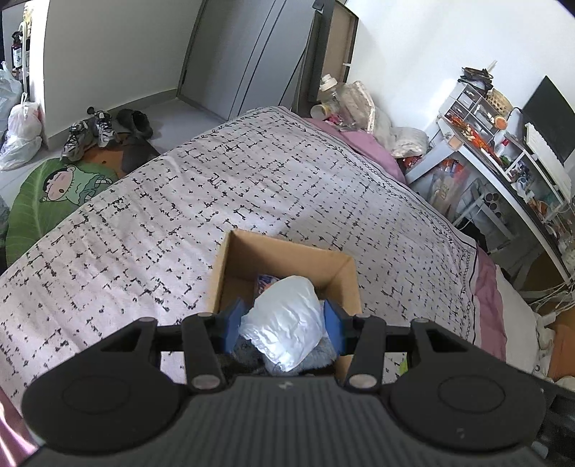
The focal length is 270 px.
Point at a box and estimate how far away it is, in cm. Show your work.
Pixel: (246, 255)
Edge pixels: (212, 271), (356, 273)
Apparent size = √((356 - 212)² + (273 - 271)²) = 144 px
Physical size ≈ 15.9 cm
Distance from the camera = focal length × physical size / apparent size = 270 × 15.9 / 144 = 29.8 cm
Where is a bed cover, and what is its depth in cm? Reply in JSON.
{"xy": [134, 253], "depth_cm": 31.1}
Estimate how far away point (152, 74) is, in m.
1.13
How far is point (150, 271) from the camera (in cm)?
30.8
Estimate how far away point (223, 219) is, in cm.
40.3
